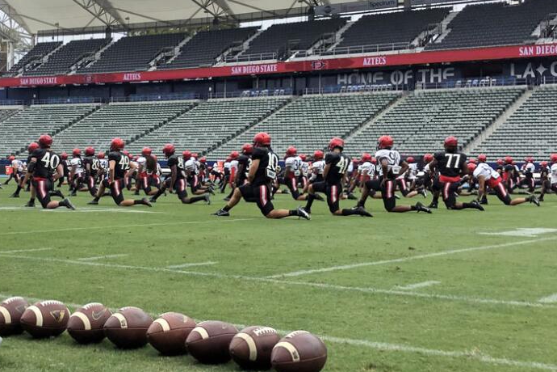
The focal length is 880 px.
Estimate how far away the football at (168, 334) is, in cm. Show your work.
Edge pixels: (149, 327), (194, 327)
Actual size ≈ 25.0 cm
Apparent size = 194 - 149 = 45 px
Distance = focal length × actual size / apparent size = 880 × 25.0 / 45 = 488.9 cm
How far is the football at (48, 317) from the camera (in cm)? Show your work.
Edge pixels: (20, 319), (69, 319)
Actual size ≈ 29.2 cm
Apparent size = 69 - 20 = 49 px
Distance = focal length × actual size / apparent size = 880 × 29.2 / 49 = 524.4 cm
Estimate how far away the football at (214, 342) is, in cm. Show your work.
Edge pixels: (185, 339), (232, 339)
Actual size ≈ 24.8 cm
Apparent size = 232 - 185 = 47 px
Distance = focal length × actual size / apparent size = 880 × 24.8 / 47 = 464.3 cm
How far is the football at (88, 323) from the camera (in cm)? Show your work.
Edge pixels: (69, 316), (110, 316)
Actual size ≈ 23.6 cm
Apparent size = 110 - 69 = 41 px
Distance = focal length × actual size / apparent size = 880 × 23.6 / 41 = 506.5 cm
